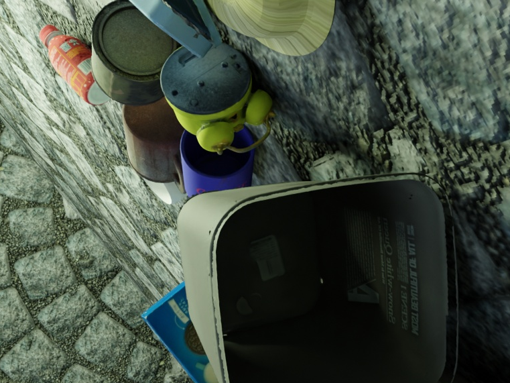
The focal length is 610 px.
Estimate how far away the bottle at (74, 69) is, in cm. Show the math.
Edges: (53, 25), (93, 105)
Actual size ~ 13.3 cm
Apparent size = sqrt((93 - 53)**2 + (105 - 25)**2) = 89 px
Depth = focal length * actual size / apparent size = 610 * 13.3 / 89 = 91.2 cm
